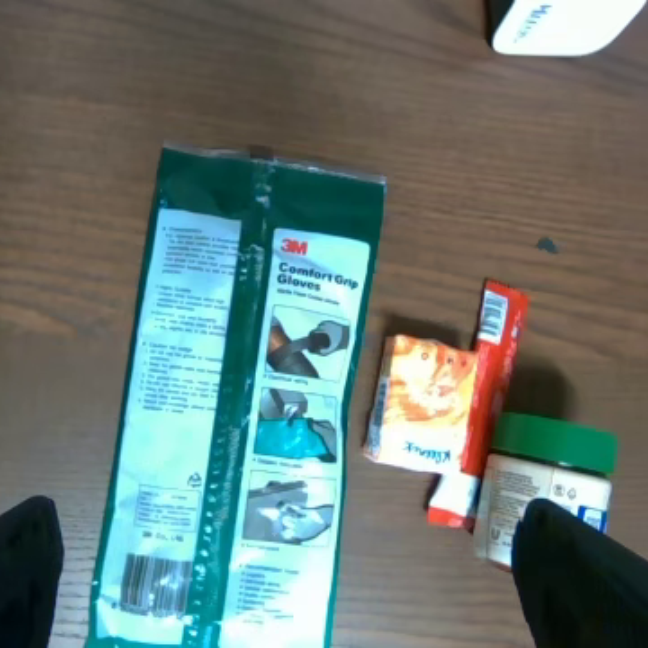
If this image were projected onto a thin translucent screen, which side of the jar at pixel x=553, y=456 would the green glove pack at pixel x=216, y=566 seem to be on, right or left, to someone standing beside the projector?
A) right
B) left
B
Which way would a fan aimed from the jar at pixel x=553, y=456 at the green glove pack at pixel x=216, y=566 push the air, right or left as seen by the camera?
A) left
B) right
A
